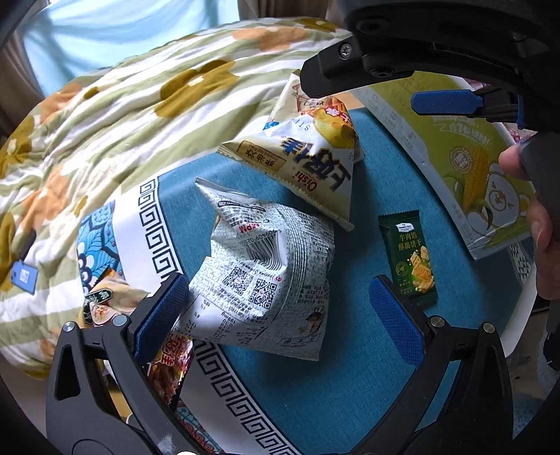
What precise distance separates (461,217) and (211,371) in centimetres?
28.2

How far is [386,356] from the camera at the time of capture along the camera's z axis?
0.141 m

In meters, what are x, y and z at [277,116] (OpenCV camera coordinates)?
(-0.002, -0.080, 0.165)

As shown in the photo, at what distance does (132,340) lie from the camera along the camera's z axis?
0.055m

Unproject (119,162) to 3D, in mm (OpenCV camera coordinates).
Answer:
(-380, -122, 397)

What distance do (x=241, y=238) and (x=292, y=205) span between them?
86 millimetres

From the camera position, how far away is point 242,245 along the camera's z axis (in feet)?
0.376

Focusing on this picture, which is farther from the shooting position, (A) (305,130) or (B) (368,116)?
(B) (368,116)

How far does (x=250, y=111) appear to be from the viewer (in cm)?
44.1

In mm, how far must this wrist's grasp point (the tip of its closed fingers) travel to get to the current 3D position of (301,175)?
61

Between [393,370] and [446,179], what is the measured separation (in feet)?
0.641

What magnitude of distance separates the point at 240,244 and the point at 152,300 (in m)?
0.056

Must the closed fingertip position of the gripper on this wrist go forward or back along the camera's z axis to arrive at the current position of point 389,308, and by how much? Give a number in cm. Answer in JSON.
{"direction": "back", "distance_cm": 4.6}

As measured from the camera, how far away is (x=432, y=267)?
174mm

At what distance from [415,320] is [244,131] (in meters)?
0.438

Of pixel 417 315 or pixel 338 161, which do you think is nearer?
pixel 417 315

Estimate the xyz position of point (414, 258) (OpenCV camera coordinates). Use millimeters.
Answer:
(124, 41, 170)

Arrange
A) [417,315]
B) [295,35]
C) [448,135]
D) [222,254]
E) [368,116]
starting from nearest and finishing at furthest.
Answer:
1. [417,315]
2. [222,254]
3. [448,135]
4. [368,116]
5. [295,35]

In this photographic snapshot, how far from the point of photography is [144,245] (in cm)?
16.8

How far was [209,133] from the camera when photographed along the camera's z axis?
0.411 metres

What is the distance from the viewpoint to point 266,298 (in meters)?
0.097

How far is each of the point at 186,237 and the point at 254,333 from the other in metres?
0.108

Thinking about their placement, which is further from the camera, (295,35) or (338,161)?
(295,35)

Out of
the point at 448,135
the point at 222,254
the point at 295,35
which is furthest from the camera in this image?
the point at 295,35

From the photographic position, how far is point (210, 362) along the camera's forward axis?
13.6 cm

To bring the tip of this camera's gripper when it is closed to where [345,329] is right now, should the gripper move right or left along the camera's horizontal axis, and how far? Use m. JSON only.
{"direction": "right", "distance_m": 0.053}

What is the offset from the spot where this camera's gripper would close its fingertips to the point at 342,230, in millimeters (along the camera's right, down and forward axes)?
(54, -21, 54)
